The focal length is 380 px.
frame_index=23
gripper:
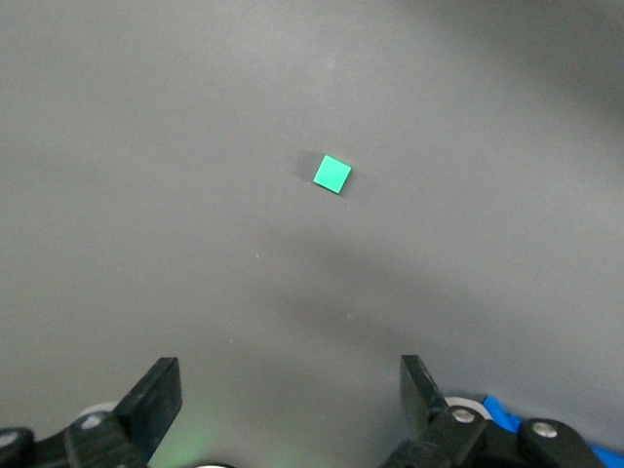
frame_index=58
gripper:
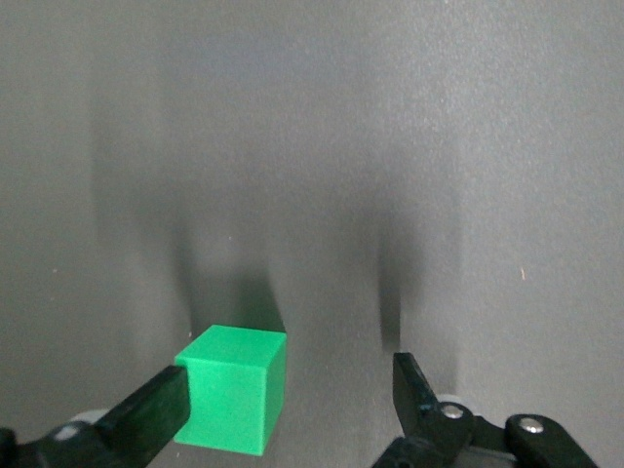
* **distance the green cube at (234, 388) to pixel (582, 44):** 18.1 centimeters.
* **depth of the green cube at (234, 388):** 13.8 centimeters.
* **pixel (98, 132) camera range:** 16.8 centimeters.
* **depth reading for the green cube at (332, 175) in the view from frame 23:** 47.9 centimeters.
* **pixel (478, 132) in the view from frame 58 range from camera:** 14.8 centimeters.
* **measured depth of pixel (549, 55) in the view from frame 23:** 45.4 centimeters.
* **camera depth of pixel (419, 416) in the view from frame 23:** 12.3 centimeters.
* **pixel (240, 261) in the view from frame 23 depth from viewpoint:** 54.0 centimeters.
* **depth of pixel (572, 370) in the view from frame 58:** 15.4 centimeters.
